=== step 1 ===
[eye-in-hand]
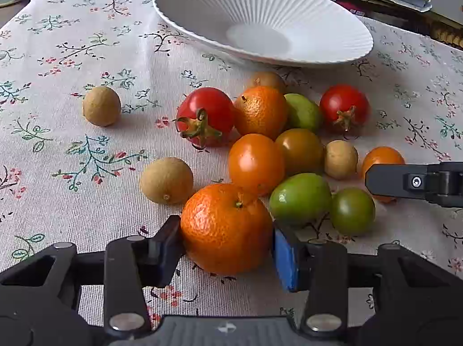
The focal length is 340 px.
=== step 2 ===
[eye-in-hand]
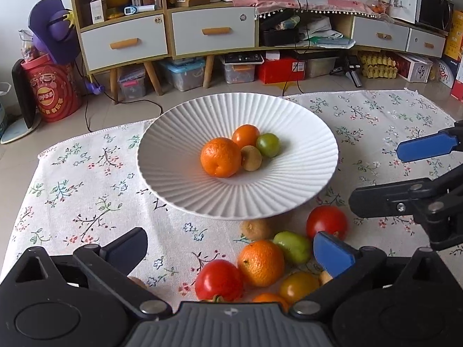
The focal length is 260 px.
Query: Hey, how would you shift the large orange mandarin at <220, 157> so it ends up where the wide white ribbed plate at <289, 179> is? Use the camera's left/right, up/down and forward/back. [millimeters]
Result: right: 67 millimeters, down: 21 millimeters, back: 4 millimeters
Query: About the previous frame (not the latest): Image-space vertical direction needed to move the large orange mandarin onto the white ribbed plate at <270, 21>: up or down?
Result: up
